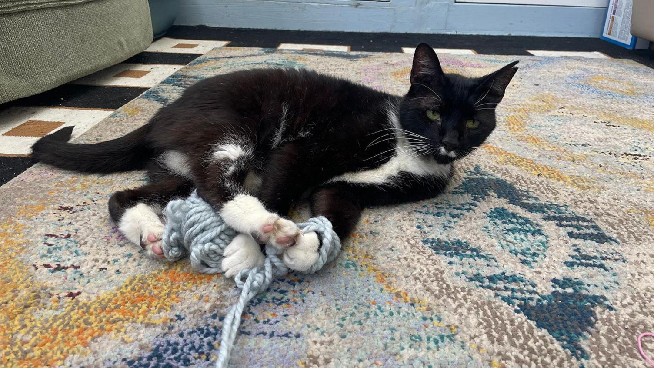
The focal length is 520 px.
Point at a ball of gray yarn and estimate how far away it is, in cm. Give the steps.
Location: (195, 234)
Edges: (172, 200), (221, 272)
Apparent size = √((221 - 172)² + (272 - 200)²) = 87 px
Real size ≈ 9.9 cm
Depth = focal length × real size / apparent size = 520 × 9.9 / 87 = 59.2 cm
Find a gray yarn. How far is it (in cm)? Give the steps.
Location: (211, 249)
Edges: (163, 233), (318, 269)
Apparent size = √((318 - 163)² + (269 - 233)²) = 159 px
Real size ≈ 18.1 cm
Depth = focal length × real size / apparent size = 520 × 18.1 / 159 = 59.2 cm
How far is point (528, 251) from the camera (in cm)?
63.4
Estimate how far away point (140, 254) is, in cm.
60.7
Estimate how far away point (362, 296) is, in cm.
55.9
